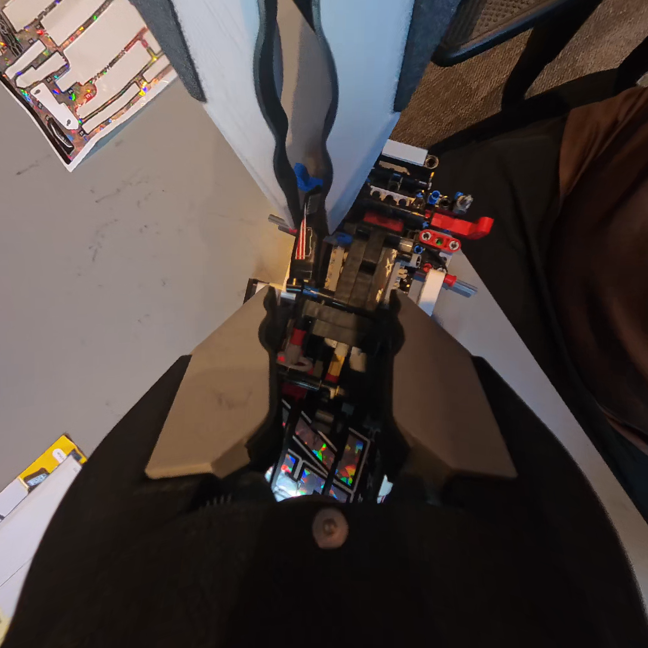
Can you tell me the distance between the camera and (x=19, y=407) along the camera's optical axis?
23.4cm

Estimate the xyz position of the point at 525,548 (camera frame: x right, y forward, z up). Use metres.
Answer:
(0.033, 0.050, -0.037)

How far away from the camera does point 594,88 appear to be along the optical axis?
36.2cm

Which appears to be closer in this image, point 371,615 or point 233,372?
point 371,615

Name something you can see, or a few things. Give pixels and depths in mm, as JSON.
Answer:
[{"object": "partly built Lego car", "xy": [363, 266], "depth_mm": 155}, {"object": "holographic sticker sheet", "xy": [72, 37], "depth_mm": 201}, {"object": "chair", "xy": [518, 18], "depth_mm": 174}, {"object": "table", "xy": [91, 270], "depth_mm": 218}]

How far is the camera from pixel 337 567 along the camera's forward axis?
4.6 centimetres

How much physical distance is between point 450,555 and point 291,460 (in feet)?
0.352

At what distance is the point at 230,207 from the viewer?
20.4 cm

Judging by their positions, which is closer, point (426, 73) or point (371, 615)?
point (371, 615)

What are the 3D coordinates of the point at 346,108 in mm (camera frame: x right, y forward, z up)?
(7, 96, 71)

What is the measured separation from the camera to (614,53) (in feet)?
2.377

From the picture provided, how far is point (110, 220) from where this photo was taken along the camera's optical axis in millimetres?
213

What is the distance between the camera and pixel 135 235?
0.213m

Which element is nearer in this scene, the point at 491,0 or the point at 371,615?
the point at 371,615

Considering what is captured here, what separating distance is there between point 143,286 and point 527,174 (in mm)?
338

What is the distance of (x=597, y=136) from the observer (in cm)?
25.2

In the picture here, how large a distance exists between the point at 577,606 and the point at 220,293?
21.0cm

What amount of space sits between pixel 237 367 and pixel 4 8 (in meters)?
0.317
